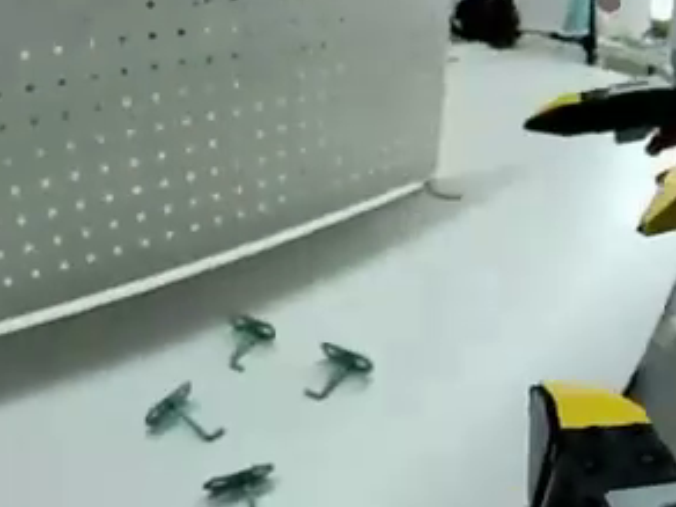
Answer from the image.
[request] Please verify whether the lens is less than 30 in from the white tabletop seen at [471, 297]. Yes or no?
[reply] Yes
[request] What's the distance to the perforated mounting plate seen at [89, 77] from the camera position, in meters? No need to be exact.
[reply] About 0.32 m
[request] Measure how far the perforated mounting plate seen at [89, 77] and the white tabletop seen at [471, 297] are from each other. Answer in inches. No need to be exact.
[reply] About 15 in
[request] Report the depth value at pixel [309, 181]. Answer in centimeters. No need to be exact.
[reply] About 52 cm
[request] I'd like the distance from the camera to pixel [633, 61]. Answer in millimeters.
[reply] About 2783 mm
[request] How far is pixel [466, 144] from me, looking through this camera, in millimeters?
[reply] About 836 mm
